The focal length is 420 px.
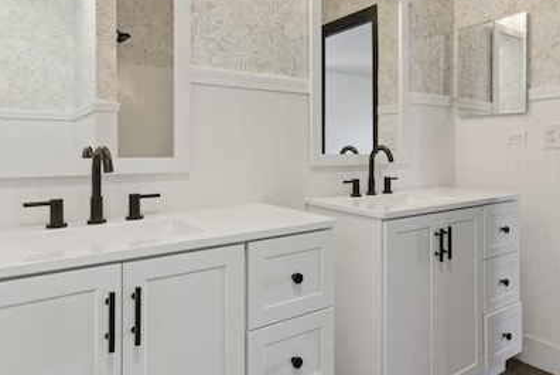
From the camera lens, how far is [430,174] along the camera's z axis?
241 centimetres

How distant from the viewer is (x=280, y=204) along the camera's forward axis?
6.20 ft

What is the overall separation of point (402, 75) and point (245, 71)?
0.94 metres

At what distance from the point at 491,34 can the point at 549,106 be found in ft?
1.83

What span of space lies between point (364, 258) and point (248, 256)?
58 cm

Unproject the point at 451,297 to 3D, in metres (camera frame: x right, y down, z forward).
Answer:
(0.74, 0.47, 1.74)

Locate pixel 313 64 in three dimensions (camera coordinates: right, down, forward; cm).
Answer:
(16, -58, 191)

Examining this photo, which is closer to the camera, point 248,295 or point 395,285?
point 248,295

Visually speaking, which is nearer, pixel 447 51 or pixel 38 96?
pixel 38 96

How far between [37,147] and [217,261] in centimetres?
74

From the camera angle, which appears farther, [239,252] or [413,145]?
[413,145]

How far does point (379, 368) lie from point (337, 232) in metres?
0.54

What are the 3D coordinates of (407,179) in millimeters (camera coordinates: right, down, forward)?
(735, -50, 2310)

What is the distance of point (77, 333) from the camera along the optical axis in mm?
1028

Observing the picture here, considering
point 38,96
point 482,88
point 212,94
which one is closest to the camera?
point 38,96

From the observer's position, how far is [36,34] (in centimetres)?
142

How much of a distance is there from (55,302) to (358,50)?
66.4 inches

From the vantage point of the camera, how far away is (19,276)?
0.97 metres

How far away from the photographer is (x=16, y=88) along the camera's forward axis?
1.41m

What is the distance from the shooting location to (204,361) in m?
1.18

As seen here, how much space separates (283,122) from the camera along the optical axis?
1.88 meters

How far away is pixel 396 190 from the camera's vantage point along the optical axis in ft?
7.44

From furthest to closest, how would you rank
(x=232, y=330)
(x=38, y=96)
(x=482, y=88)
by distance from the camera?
(x=482, y=88), (x=38, y=96), (x=232, y=330)
